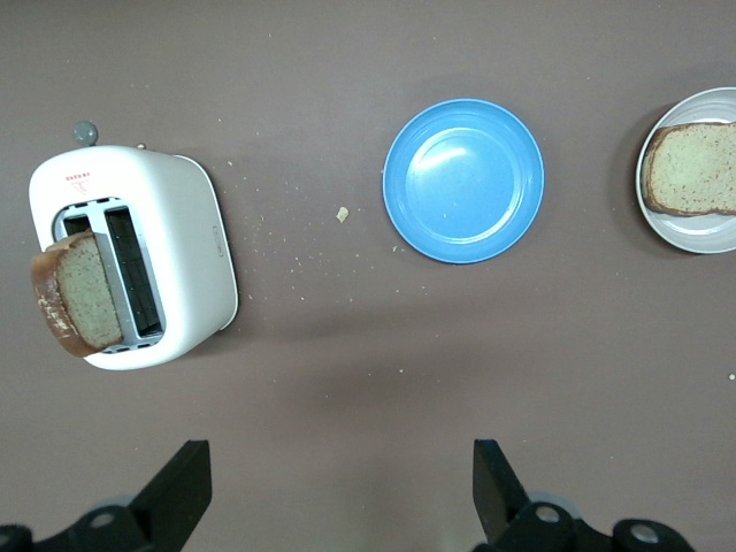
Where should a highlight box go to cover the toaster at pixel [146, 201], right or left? left
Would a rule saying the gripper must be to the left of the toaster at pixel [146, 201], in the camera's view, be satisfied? no
